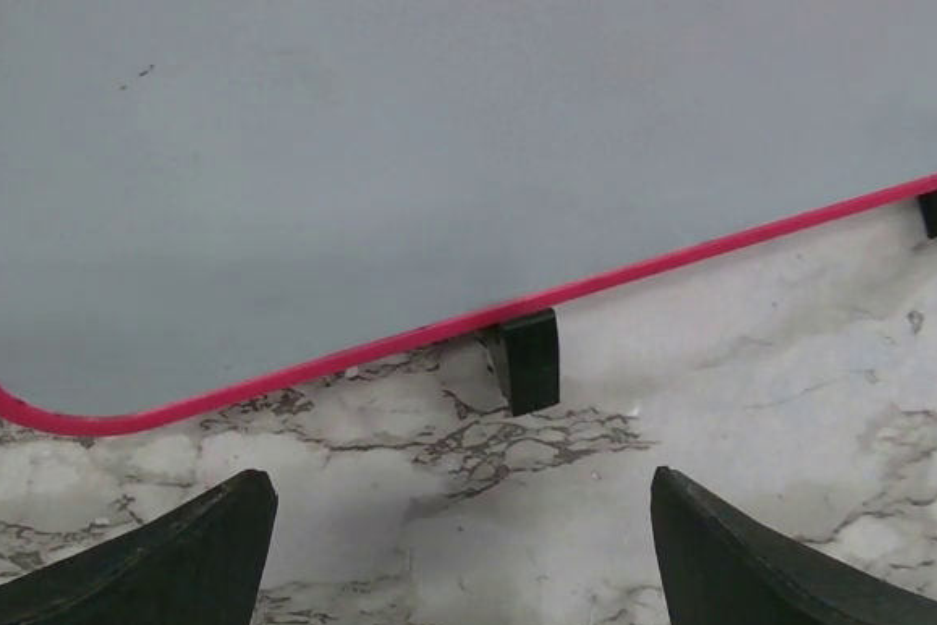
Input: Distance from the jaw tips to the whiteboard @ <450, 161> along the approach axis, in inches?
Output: Around 1.5 inches forward.
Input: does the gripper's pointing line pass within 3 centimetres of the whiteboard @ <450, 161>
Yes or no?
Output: No.
